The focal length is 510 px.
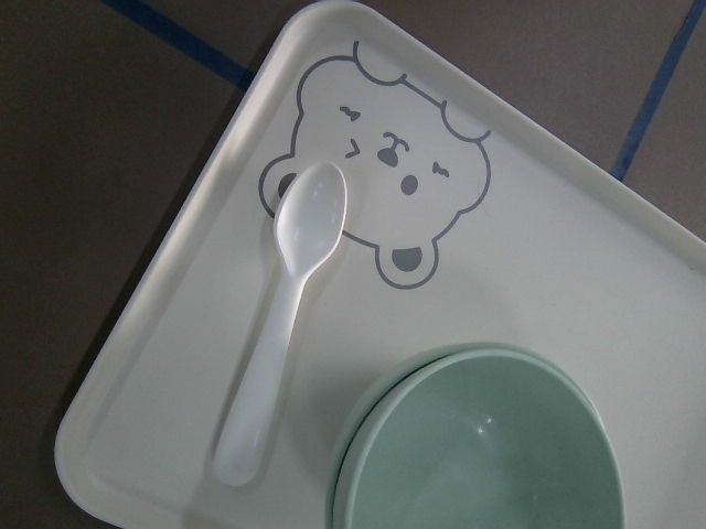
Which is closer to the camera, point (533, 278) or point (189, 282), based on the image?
point (189, 282)

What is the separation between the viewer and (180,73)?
243 mm

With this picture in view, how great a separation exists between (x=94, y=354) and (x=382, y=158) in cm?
16.8

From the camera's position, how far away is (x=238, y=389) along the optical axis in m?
0.247

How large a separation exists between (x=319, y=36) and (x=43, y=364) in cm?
20.1

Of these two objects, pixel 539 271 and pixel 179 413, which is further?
pixel 539 271

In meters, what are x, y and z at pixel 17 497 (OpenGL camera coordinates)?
(-0.152, -0.104, -0.230)

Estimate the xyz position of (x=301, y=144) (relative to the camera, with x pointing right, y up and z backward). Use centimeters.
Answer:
(-2.6, 6.1, -25.5)

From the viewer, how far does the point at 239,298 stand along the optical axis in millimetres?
250

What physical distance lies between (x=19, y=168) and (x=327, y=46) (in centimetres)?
15.4

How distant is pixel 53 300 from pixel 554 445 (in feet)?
0.795

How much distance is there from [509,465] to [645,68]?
0.241 m

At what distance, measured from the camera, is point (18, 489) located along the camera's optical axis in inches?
9.07

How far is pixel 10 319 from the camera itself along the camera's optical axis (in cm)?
22.8

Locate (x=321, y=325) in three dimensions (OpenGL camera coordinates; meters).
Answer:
(-0.016, -0.029, -0.259)

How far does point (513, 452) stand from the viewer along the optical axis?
25.5 centimetres

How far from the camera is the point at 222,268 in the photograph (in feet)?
0.812

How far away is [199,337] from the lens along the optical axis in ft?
0.805

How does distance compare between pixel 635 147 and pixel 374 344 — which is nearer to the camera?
pixel 374 344

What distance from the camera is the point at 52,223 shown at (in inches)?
9.12

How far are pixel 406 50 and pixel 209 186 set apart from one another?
0.400 feet
